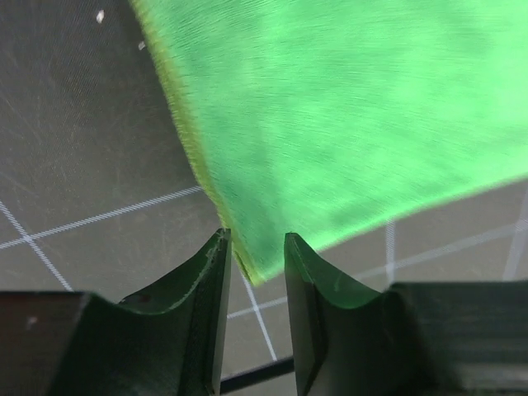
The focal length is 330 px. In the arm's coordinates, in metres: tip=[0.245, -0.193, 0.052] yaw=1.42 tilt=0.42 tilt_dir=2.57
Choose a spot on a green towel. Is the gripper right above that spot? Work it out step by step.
Green towel: pixel (332, 119)
Spot straight below the gripper: (252, 221)
Gap right in the image ≈ 0.039 m
Gap up in the image ≈ 0.048 m
Image right, in the arm's axes = (cos(yaw), sin(yaw)) = (cos(1.42), sin(1.42)) = (0.150, 0.989)
Image up, in the arm's axes = (-sin(yaw), cos(yaw)) = (-0.989, 0.150)
Move = gap right · image right + gap up · image up = 0.039 · (0.150, 0.989) + 0.048 · (-0.989, 0.150) = (-0.042, 0.046) m
New position = tip + move = (0.245, -0.193) + (-0.042, 0.046) = (0.203, -0.147) m
Distance to move = √((-0.042)² + 0.046²) = 0.062 m
Lined up (within 0.02 m)? 0.062 ≥ 0.02, so no
